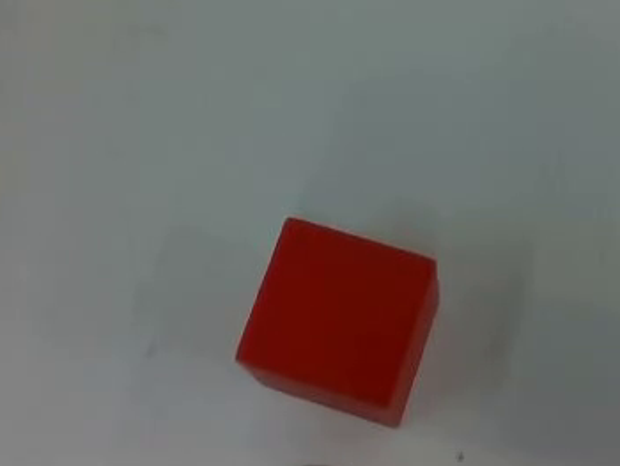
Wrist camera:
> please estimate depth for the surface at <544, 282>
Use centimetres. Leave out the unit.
37.2
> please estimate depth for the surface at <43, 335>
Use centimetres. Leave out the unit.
38.9
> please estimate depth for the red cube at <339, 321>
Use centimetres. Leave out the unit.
32.5
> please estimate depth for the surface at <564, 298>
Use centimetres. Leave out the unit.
36.9
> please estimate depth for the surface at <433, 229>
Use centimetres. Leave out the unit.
38.3
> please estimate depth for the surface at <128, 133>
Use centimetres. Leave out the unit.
41.1
